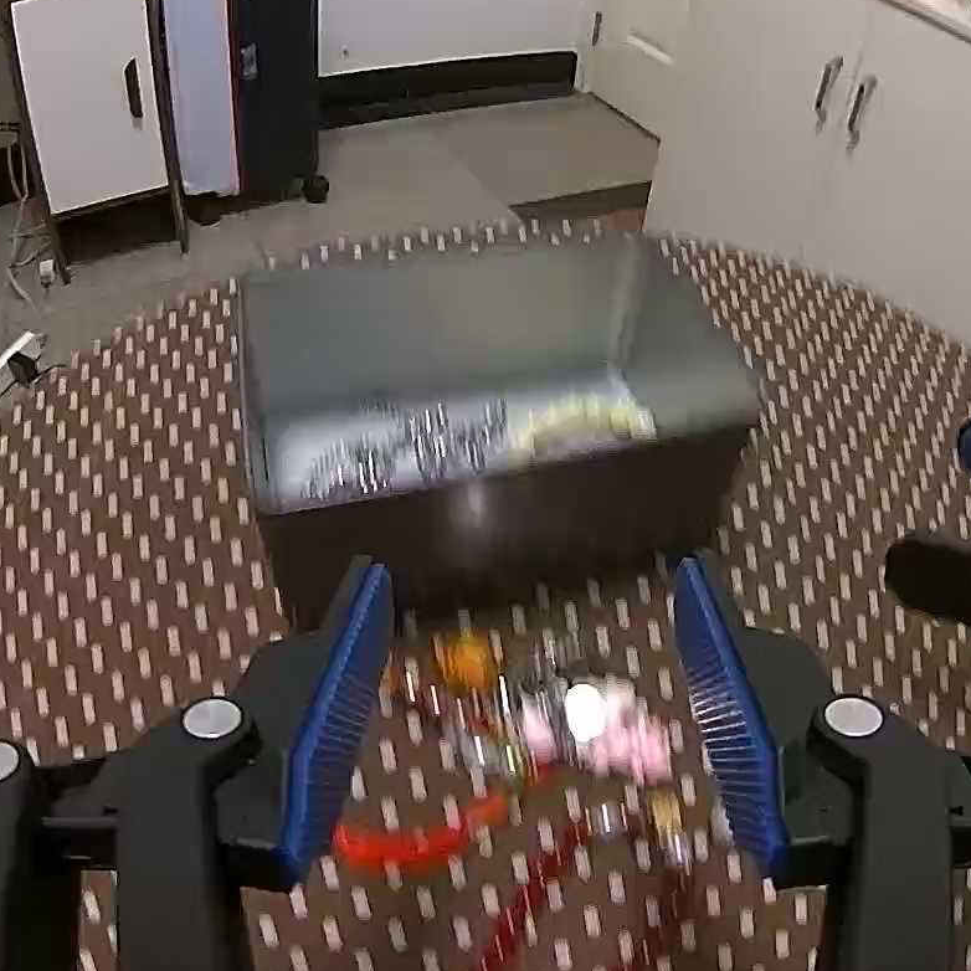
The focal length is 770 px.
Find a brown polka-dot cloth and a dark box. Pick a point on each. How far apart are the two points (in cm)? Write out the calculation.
Brown polka-dot cloth: pixel (76, 580), depth ≈ 21.2 cm
Dark box: pixel (338, 345), depth ≈ 26.0 cm
Offset across the image ≈ 11.2 cm
Depth offset = 26.0 − 21.2 = 4.8 cm
Straight-line distance = √(offset across the image² + depth offset²) = √(11.2² + 4.8²) = 12.2 cm
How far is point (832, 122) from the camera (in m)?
1.06
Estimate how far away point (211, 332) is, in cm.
30.9
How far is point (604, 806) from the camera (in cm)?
18.4
